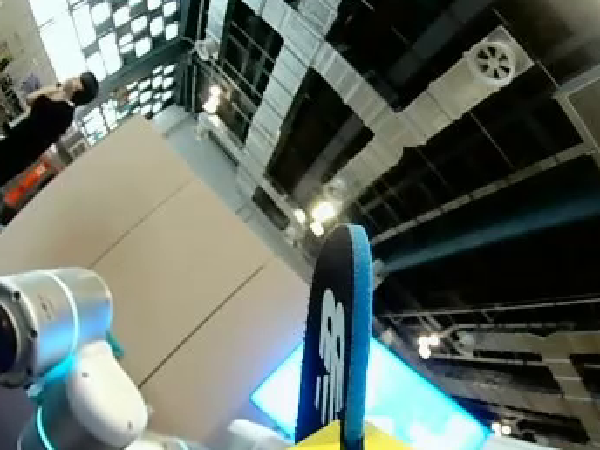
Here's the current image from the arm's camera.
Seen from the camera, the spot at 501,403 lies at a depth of 6017mm.
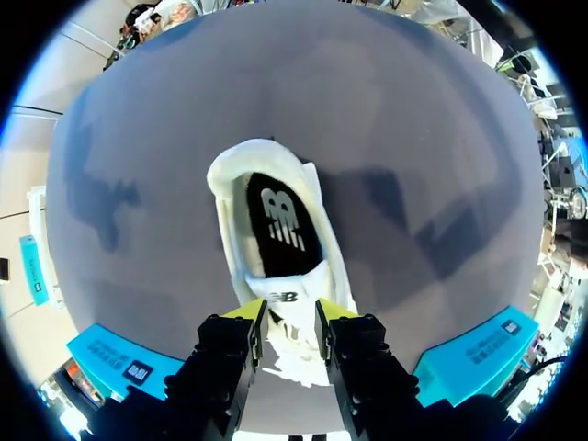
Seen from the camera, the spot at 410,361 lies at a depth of 241mm.
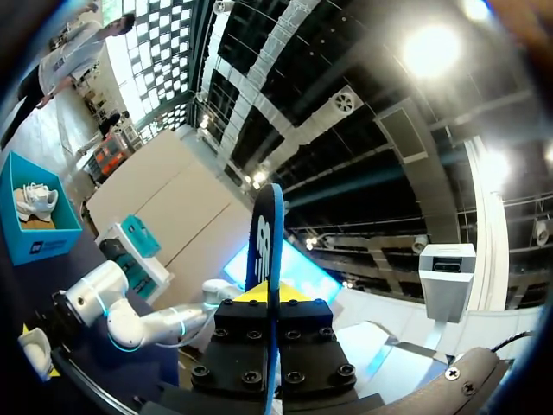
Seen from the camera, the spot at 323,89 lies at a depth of 3320mm.
